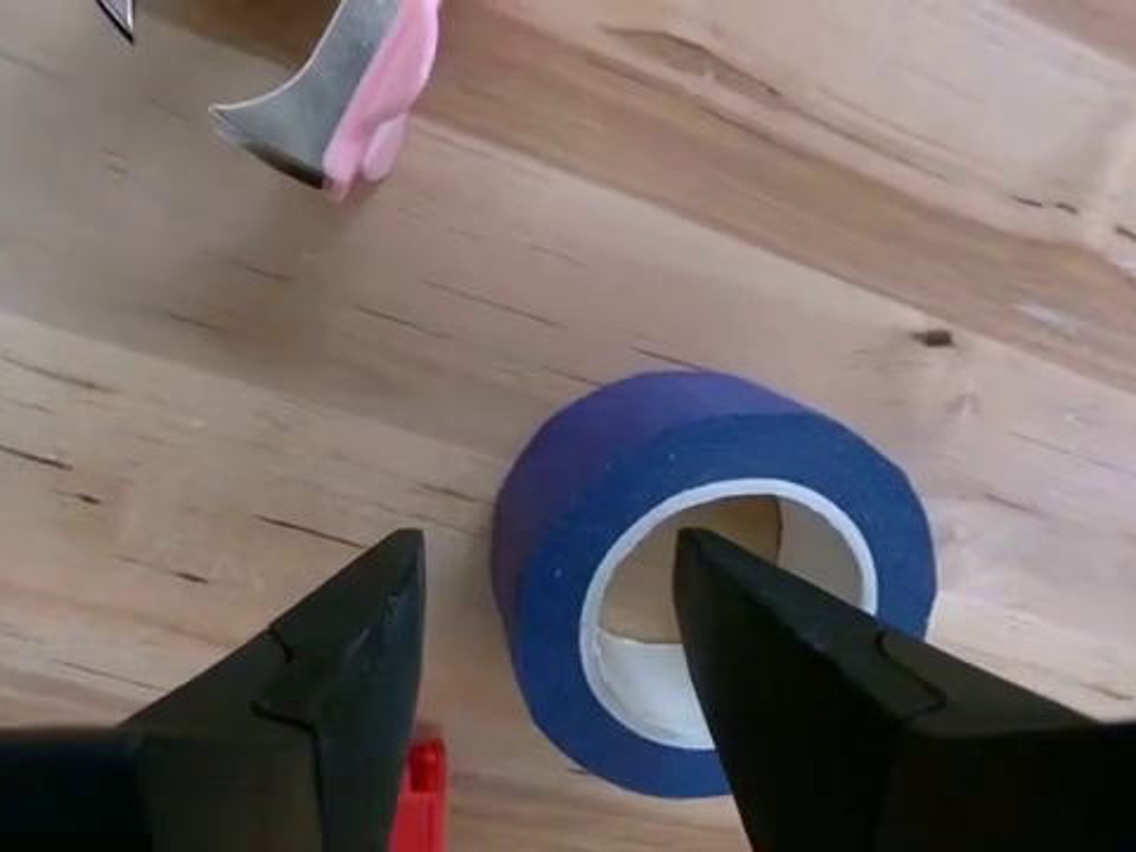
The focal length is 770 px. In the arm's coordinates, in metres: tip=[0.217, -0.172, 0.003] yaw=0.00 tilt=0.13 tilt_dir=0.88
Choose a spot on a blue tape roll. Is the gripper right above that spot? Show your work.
Blue tape roll: pixel (680, 439)
Where the gripper would land: (559, 558)
Offset right in the image: about 0.012 m
Offset up in the image: about 0.020 m
Image right, in the arm's axes = (cos(yaw), sin(yaw)) = (cos(0.00), sin(0.00)) = (1.000, 0.000)
Image up, in the arm's axes = (-sin(yaw), cos(yaw)) = (0.000, 1.000)
Move = offset right * image right + offset up * image up = 0.012 * (1.000, 0.000) + 0.020 * (0.000, 1.000) = (0.012, 0.020) m
Target = tip + move = (0.217, -0.172) + (0.012, 0.020) = (0.229, -0.152) m
Distance to move = sqrt(0.012^2 + 0.020^2) = 0.023 m
Lined up (within 0.02 m)? 0.023 >= 0.02, so no
